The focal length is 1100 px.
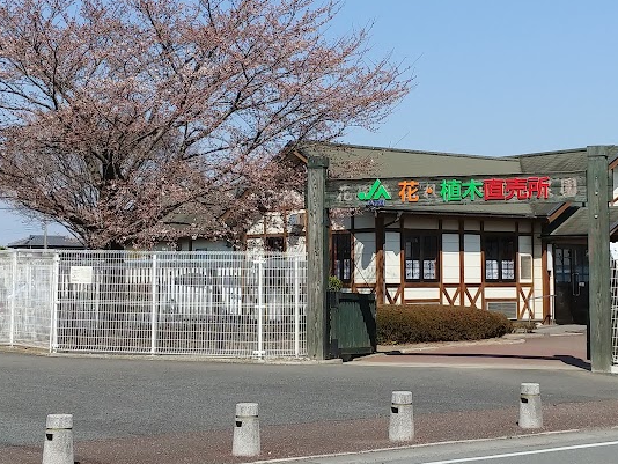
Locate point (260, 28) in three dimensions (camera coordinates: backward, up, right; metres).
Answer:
(-25.32, 4.69, -1.11)

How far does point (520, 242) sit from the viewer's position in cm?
3483

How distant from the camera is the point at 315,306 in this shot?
21.7 m

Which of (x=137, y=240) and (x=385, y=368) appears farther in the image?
(x=137, y=240)

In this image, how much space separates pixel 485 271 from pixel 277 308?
13.5 metres

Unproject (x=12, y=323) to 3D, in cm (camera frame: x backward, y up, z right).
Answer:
(-2462, -201, -653)

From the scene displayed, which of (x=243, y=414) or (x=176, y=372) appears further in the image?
(x=176, y=372)

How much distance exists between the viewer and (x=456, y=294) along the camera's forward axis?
3315 cm

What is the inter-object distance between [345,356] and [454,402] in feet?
21.9

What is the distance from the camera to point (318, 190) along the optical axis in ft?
71.9

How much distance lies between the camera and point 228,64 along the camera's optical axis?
24.5 meters

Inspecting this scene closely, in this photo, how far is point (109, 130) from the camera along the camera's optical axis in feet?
78.4

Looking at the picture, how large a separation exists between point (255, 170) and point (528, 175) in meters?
6.50

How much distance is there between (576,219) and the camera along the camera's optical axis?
34.9 metres

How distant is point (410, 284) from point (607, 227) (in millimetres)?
12319

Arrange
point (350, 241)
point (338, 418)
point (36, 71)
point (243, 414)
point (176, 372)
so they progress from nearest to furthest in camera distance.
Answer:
1. point (243, 414)
2. point (338, 418)
3. point (176, 372)
4. point (36, 71)
5. point (350, 241)

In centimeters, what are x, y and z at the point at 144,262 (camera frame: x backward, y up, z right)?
(-2234, -60, -331)

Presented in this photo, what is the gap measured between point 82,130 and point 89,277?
3.17m

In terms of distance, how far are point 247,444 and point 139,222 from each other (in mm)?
13741

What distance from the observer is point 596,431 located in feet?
43.6

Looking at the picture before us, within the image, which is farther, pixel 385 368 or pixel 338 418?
pixel 385 368

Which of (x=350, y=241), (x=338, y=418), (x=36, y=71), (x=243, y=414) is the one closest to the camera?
(x=243, y=414)

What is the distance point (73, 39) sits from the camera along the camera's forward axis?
24.5m
